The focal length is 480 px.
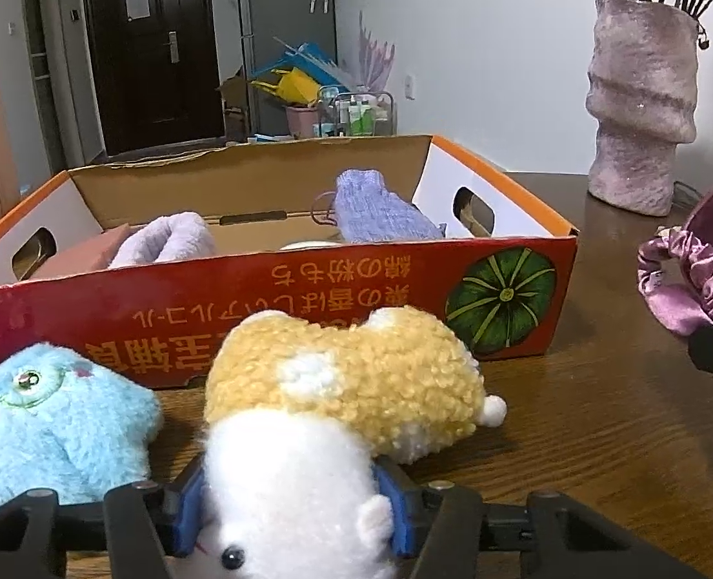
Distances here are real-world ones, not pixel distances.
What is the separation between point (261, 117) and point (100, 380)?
289.6 centimetres

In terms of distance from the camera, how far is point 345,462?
0.410 feet

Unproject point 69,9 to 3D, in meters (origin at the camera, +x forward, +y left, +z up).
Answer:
(3.156, 2.370, 2.576)

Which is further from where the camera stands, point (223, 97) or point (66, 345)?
point (223, 97)

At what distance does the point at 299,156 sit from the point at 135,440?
0.960 feet

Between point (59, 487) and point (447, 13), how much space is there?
1.554m

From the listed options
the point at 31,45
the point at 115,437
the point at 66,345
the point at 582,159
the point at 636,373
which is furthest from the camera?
the point at 31,45

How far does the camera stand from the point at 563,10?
816 millimetres

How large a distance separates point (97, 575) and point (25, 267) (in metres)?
0.231

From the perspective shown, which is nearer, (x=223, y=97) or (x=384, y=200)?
(x=384, y=200)

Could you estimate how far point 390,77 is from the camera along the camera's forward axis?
1905 millimetres

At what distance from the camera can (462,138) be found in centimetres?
140.2

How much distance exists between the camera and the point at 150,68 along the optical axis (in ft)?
12.926

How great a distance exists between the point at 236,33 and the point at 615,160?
4.442 m

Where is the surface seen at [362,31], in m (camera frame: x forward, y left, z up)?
(2.158, -0.064, 1.283)

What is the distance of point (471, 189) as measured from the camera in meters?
0.336

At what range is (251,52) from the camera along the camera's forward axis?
102.04 inches

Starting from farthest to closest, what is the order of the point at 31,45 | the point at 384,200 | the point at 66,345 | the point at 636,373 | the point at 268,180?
the point at 31,45 > the point at 268,180 > the point at 384,200 > the point at 636,373 > the point at 66,345

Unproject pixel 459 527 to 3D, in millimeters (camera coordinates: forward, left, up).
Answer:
(83, -21, -45)

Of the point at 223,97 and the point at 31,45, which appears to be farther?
the point at 223,97

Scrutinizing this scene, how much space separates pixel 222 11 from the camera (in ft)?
12.735

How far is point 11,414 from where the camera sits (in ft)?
0.471

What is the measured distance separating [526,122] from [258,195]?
883mm
